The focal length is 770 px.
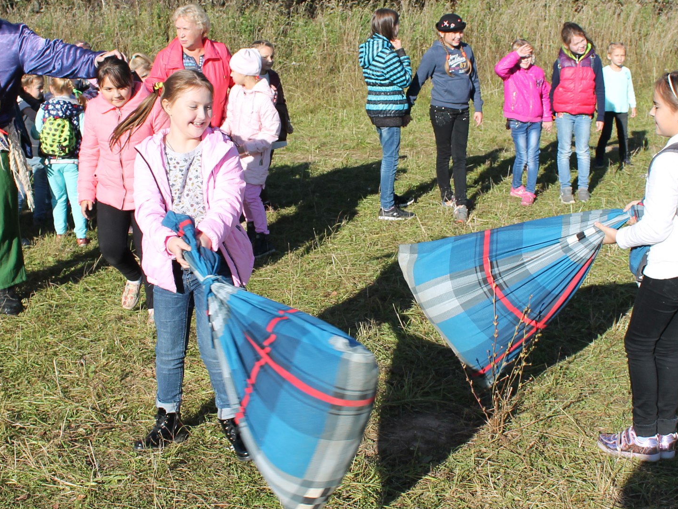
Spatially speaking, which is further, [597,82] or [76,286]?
[597,82]

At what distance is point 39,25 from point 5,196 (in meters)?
9.77

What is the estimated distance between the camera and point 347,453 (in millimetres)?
2723

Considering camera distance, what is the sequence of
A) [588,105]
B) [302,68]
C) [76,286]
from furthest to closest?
[302,68], [588,105], [76,286]

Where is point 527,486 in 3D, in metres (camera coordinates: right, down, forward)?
(0.88, 1.07, 3.64)

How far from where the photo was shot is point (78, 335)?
17.1 ft

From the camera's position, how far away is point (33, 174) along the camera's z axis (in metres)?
7.42

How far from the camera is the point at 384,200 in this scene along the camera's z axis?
7.75 meters

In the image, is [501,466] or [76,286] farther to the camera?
[76,286]

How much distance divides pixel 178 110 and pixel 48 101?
4.00m

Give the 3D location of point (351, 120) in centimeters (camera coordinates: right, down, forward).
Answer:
(21, -224, 1282)

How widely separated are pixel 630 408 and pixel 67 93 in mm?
5366

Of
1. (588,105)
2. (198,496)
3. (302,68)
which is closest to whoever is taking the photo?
(198,496)

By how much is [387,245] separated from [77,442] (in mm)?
3565

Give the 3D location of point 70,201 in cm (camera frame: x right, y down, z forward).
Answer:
(-241, -48, 694)

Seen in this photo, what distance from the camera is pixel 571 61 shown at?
25.8 feet

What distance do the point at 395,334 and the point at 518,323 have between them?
1380 mm

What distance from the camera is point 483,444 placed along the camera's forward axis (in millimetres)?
3955

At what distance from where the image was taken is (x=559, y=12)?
15279mm

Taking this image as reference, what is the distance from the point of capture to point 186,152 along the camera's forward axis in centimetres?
346

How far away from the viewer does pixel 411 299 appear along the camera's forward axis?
5.69m

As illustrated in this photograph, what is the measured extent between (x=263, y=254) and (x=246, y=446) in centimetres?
386

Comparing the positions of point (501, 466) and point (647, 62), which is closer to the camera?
point (501, 466)
